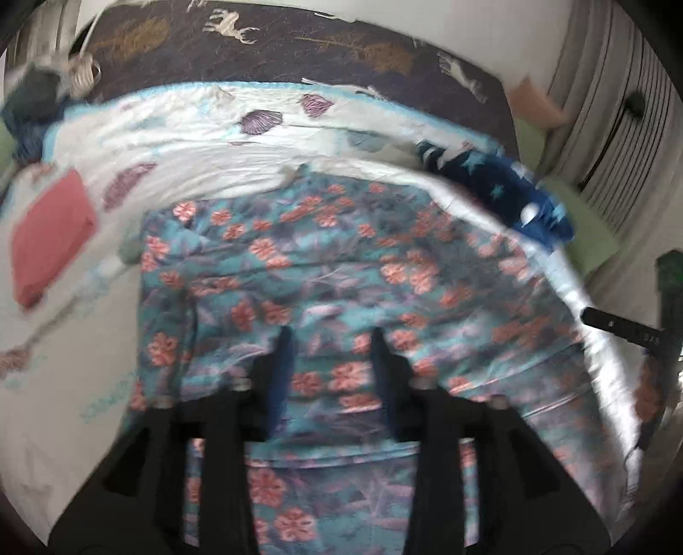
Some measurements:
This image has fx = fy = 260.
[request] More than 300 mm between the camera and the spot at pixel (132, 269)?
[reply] No
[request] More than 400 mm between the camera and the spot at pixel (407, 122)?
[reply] Yes
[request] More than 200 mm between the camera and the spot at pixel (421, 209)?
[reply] Yes
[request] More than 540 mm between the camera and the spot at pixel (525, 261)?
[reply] No
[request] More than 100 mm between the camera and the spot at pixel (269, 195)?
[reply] Yes
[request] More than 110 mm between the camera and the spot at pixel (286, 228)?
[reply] Yes
